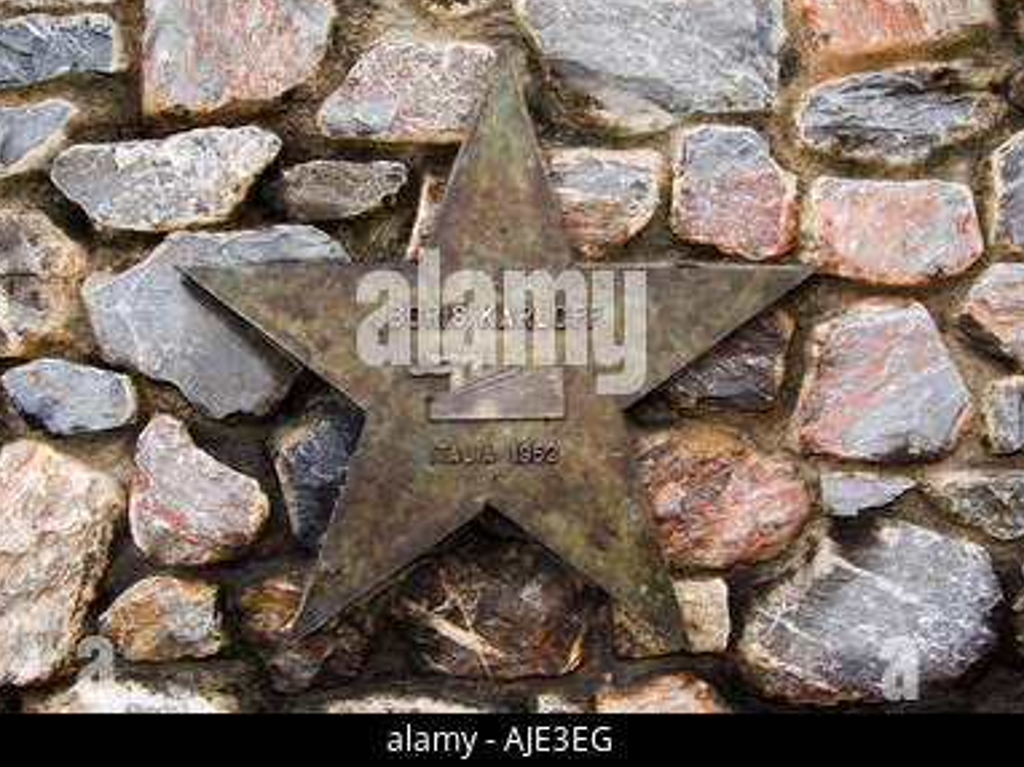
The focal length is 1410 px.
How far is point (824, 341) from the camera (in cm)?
111.2
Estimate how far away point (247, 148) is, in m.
1.120
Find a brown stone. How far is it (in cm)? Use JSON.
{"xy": [20, 569], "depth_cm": 113.4}
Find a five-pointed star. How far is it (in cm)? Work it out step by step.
Location: (408, 427)
Endpoints: (301, 636), (516, 79)
Size in pixels = √((516 - 301)² + (636 - 79)²) = 597 px
Real size ≈ 46.0 cm
Distance = focal length · real size / size in pixels = 1410 · 46.0 / 597 = 108.6 cm
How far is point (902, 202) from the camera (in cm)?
111.1
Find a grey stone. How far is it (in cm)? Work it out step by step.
Location: (872, 618)
Endpoints: (738, 655), (995, 580)
Size in pixels = √((995 - 738)² + (655 - 580)²) = 268 px
Real size ≈ 21.2 cm
Distance = focal length · real size / size in pixels = 1410 · 21.2 / 268 = 111.5 cm
